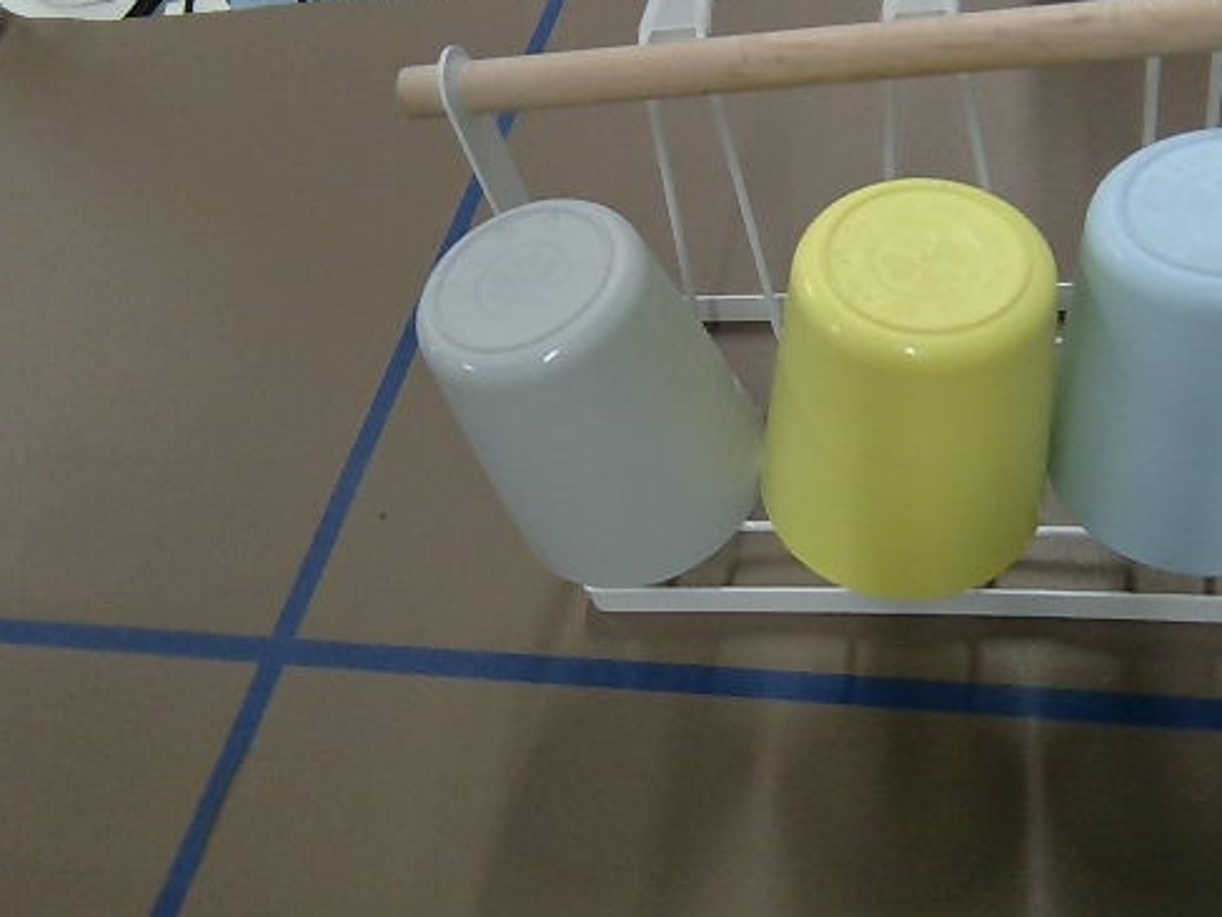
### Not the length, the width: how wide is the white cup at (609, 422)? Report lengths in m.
Something like 0.062 m.

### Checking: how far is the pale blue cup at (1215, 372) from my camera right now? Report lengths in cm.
24.0 cm.

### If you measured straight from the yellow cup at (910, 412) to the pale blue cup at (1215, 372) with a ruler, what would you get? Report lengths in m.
Roughly 0.063 m.

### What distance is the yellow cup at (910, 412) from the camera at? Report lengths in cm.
About 24.8 cm from the camera.

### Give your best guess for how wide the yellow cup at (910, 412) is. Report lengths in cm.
The yellow cup at (910, 412): about 6.3 cm.

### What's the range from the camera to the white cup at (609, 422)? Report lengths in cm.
I'd say 26.3 cm.

